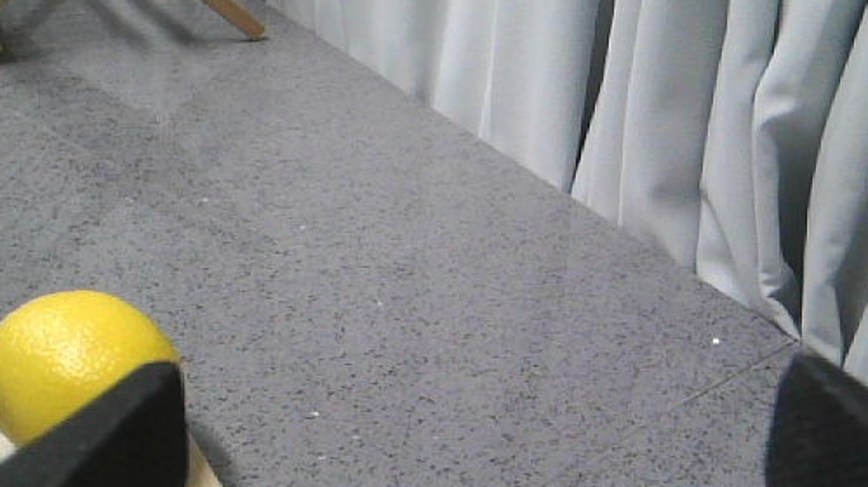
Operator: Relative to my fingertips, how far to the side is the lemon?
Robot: left by 15.5 cm
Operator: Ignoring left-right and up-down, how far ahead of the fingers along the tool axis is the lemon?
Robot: 18.0 cm
